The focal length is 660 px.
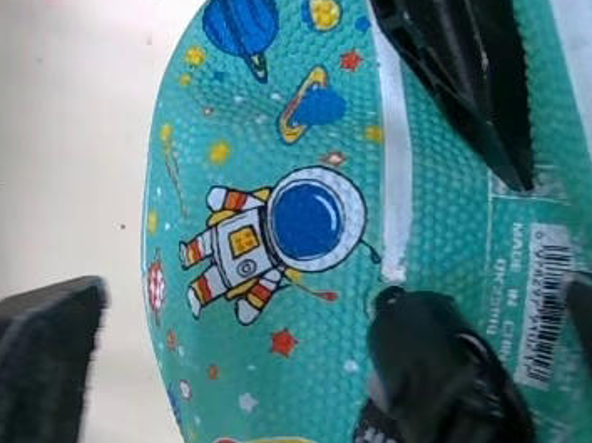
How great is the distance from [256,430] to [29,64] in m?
0.15

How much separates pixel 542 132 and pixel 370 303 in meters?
0.04

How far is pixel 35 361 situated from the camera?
2.84 inches

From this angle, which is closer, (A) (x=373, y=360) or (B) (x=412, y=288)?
(A) (x=373, y=360)

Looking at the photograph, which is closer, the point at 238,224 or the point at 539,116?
the point at 539,116

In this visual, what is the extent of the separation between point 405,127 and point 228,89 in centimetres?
4.3

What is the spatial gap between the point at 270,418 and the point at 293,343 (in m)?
0.02

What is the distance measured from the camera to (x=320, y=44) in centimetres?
13.8

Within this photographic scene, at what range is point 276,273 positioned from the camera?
133 mm

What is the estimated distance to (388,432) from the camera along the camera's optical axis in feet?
0.29

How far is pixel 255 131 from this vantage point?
14.1 centimetres

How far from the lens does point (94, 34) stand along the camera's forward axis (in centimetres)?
22.0

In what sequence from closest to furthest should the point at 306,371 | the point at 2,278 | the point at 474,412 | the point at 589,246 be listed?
the point at 474,412 → the point at 589,246 → the point at 306,371 → the point at 2,278

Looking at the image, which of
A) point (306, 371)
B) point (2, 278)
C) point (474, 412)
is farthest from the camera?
point (2, 278)

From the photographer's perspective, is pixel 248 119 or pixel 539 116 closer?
pixel 539 116

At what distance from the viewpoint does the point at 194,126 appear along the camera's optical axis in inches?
5.80

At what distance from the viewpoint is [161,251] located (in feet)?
0.49

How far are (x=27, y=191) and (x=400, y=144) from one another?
13.8cm

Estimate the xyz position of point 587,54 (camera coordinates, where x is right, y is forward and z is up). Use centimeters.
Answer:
(4.4, 10.3, 2.5)

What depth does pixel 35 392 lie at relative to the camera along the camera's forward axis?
2.84 inches

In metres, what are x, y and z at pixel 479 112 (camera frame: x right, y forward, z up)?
(0.030, 0.110, 0.018)

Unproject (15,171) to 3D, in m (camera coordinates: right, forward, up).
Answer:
(-0.091, 0.212, 0.016)
